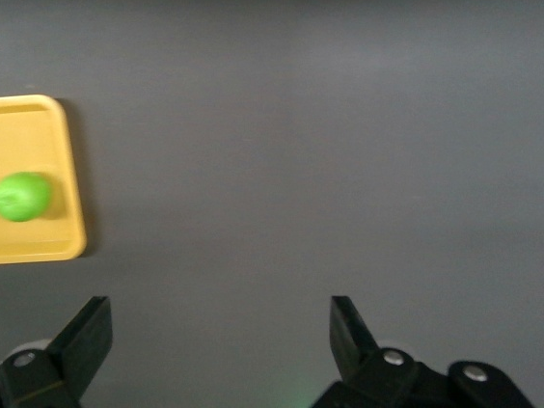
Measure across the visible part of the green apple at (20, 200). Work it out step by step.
Physical size ≈ 7.1 cm
Edge pixels: (20, 173), (20, 221)
Size in the image = 221 − 173 = 48 px
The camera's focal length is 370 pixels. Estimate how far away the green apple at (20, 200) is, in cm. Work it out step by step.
Depth = focal length × physical size ÷ size in the image = 370 × 7.1 ÷ 48 = 54.7 cm
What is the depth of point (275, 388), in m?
0.68
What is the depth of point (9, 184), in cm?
53.7
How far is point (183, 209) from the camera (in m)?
0.61
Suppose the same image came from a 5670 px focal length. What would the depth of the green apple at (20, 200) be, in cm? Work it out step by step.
Depth = focal length × physical size ÷ size in the image = 5670 × 7.1 ÷ 48 = 838.7 cm
